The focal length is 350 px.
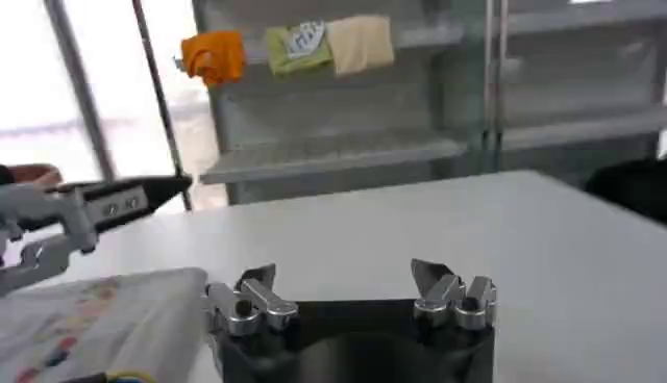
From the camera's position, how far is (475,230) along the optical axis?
17.39 inches

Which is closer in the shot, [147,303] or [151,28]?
[147,303]

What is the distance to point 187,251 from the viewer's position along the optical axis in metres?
0.472

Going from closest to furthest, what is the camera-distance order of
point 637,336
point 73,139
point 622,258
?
point 637,336, point 622,258, point 73,139

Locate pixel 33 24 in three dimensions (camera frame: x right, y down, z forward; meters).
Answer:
(-1.377, -0.789, 1.554)

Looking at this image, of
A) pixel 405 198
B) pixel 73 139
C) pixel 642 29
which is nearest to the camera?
pixel 405 198

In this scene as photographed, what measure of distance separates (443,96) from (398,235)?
1125 millimetres

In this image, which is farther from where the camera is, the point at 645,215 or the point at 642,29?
the point at 642,29

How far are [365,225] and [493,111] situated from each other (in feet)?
2.437

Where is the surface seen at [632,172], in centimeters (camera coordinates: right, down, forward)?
(110.4, -9.8, 128.0)

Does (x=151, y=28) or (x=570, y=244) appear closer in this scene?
(x=570, y=244)

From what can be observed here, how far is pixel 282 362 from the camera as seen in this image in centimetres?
11.7

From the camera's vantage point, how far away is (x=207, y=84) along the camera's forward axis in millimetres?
1075

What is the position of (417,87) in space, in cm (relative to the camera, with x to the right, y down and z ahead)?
(33.6, -46.5, 145.0)

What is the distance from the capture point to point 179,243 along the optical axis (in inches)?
19.74

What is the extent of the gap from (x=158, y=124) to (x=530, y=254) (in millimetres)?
1760

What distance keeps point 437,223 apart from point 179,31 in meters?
1.563

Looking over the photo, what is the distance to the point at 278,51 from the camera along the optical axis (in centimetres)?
104.1

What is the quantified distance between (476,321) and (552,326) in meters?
0.185

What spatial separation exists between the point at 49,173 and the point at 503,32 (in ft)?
5.922

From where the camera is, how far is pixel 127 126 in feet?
5.573

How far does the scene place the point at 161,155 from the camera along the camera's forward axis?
1.741 meters

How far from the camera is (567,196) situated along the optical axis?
514 mm
